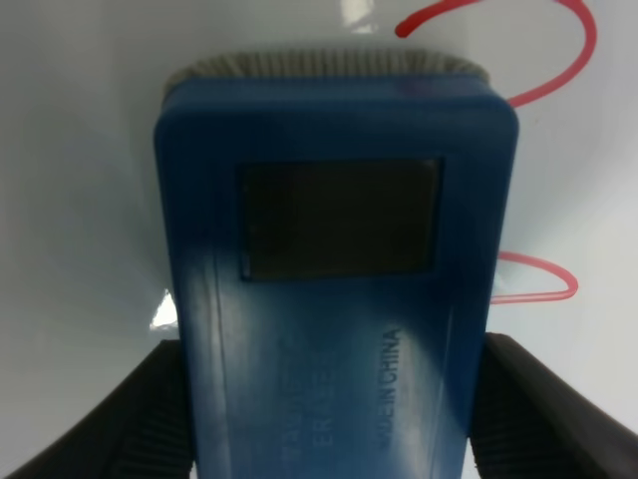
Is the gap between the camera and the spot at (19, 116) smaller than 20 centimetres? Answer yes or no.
yes
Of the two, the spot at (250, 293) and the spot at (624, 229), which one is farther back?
the spot at (624, 229)
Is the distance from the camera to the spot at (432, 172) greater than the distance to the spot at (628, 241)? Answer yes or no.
no
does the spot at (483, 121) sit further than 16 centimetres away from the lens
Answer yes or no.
no
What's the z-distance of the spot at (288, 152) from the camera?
8.8 centimetres
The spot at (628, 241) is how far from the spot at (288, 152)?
9.0 centimetres
